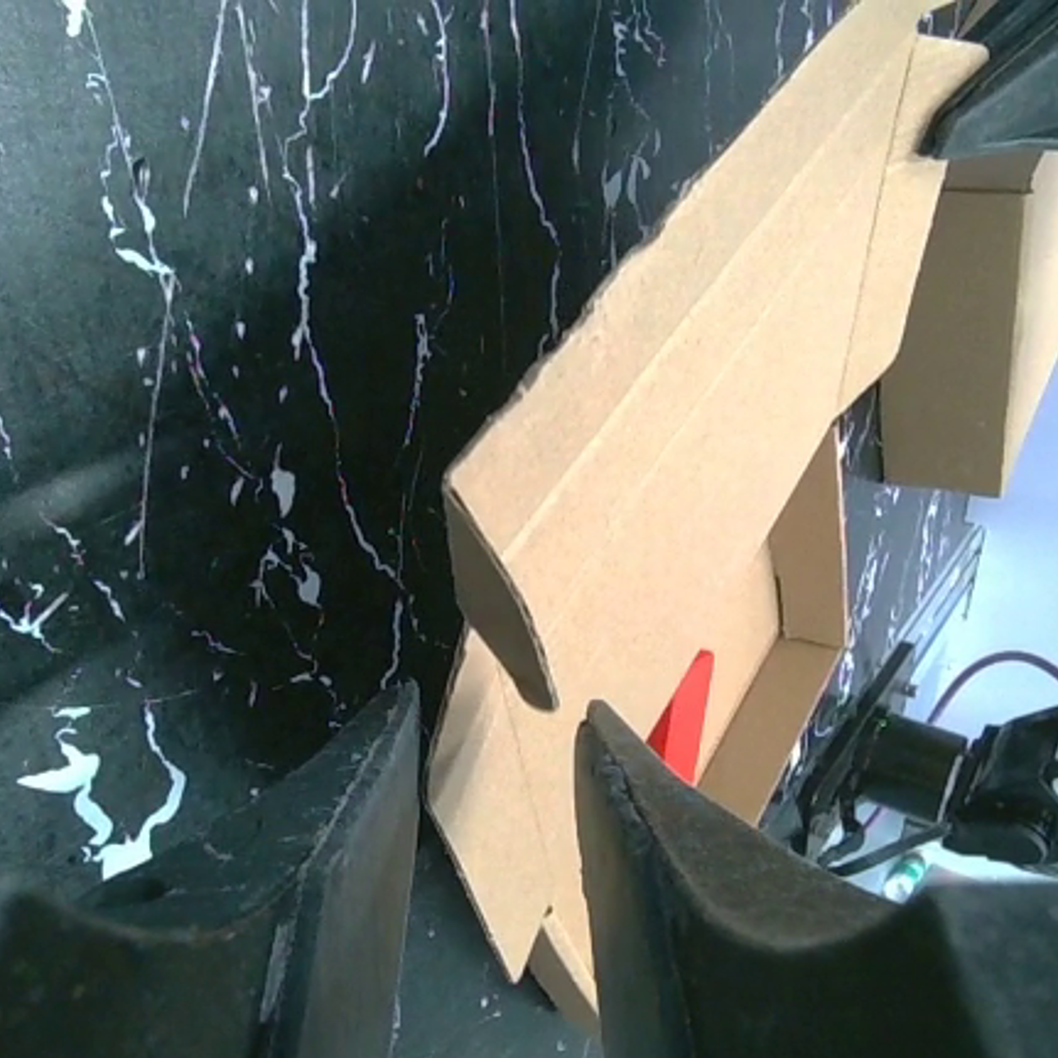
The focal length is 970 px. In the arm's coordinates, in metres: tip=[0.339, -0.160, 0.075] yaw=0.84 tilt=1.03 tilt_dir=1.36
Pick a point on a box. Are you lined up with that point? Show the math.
Box: pixel (1022, 222)
Where the gripper would land if lowered straight down: (240, 622)
Gap right in the image: about 0.335 m
Gap up in the image: about 0.057 m
Image right, in the arm's axes = (cos(yaw), sin(yaw)) = (cos(0.84), sin(0.84)) = (0.667, 0.745)
Image up, in the arm's axes = (-sin(yaw), cos(yaw)) = (-0.745, 0.667)
Move = gap right * image right + gap up * image up = 0.335 * (0.667, 0.745) + 0.057 * (-0.745, 0.667) = (0.181, 0.288) m
New position = tip + move = (0.339, -0.160) + (0.181, 0.288) = (0.520, 0.128) m
Distance to move = sqrt(0.181^2 + 0.288^2) = 0.340 m
Lined up (within 0.02 m)? 0.340 >= 0.02, so no
